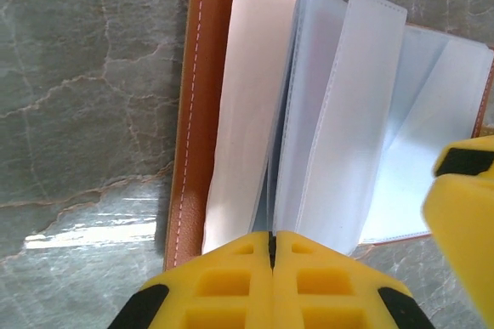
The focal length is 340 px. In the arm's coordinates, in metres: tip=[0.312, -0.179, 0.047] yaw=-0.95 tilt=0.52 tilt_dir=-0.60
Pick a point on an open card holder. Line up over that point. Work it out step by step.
Open card holder: at (190, 133)
Spot straight below the gripper: (235, 206)
Gap right in the image ≈ -0.012 m
Gap up in the image ≈ 0.027 m
Image right, in the arm's axes = (cos(yaw), sin(yaw)) = (cos(-0.95), sin(-0.95)) = (0.582, -0.813)
Image up, in the arm's axes = (-sin(yaw), cos(yaw)) = (0.813, 0.582)
Move = gap right · image right + gap up · image up = -0.012 · (0.582, -0.813) + 0.027 · (0.813, 0.582) = (0.015, 0.025) m
Target = tip + move = (0.312, -0.179) + (0.015, 0.025) = (0.327, -0.154) m
Length of the move = √(0.015² + 0.025²) = 0.029 m
Lined up to begin with (within 0.02 m)? 0.029 ≥ 0.02, so no
